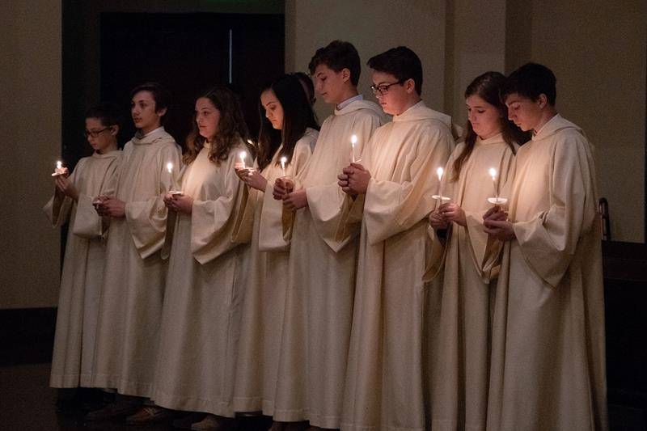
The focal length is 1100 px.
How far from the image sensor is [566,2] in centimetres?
885

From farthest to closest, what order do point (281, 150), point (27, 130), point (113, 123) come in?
1. point (27, 130)
2. point (113, 123)
3. point (281, 150)

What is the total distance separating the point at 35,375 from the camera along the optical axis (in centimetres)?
826

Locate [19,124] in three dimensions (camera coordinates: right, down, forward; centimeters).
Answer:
(-259, -78, 934)

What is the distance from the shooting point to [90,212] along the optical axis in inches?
284

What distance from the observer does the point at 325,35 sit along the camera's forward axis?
8.37m

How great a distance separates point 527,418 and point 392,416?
0.84 meters

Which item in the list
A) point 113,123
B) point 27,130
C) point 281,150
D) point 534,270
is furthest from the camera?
point 27,130

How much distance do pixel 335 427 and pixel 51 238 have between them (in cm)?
446

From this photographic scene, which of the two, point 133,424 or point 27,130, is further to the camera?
point 27,130

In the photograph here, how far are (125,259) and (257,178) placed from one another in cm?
141

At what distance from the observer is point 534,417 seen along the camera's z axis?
490 centimetres

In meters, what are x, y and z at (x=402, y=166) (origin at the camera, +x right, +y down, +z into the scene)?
(0.40, -0.25, 5.64)

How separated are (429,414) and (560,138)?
5.10ft

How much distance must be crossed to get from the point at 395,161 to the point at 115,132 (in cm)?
268

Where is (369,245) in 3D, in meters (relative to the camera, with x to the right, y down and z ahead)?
(0.24, 0.15, 5.65)

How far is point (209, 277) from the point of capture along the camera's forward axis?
21.7 feet

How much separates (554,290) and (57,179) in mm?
3670

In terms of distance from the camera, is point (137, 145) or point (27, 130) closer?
point (137, 145)

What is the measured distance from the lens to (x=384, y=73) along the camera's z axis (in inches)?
225

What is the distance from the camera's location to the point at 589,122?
8.77 metres

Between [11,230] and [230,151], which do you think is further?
[11,230]

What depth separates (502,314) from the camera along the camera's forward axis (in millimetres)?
5078
